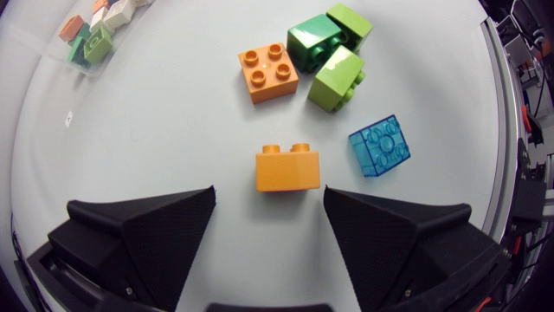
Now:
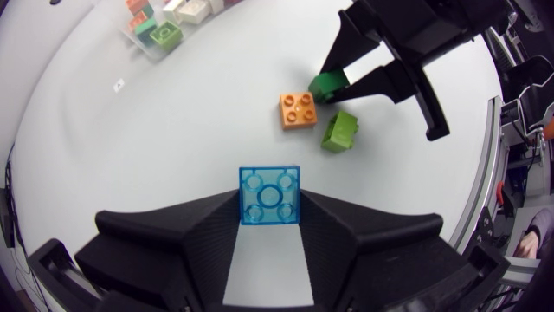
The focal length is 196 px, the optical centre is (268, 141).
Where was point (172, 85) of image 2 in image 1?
[114, 97]
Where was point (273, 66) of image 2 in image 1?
[221, 31]
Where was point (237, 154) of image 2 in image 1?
[202, 156]
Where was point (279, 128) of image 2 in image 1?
[248, 104]
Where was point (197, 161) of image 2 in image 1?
[157, 180]
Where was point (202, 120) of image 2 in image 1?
[150, 126]
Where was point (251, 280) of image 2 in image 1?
hidden
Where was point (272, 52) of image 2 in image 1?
[217, 17]
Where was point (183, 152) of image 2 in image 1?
[140, 174]
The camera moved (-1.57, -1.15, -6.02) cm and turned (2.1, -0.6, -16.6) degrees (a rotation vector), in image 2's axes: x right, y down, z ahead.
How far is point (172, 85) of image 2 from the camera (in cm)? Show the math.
Same point in image 1: (114, 97)
Lens distortion: too large to triangulate
Depth: about 20.5 cm
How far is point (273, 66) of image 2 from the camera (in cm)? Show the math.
Same point in image 1: (221, 31)
Lens distortion: too large to triangulate
Depth: about 21.1 cm
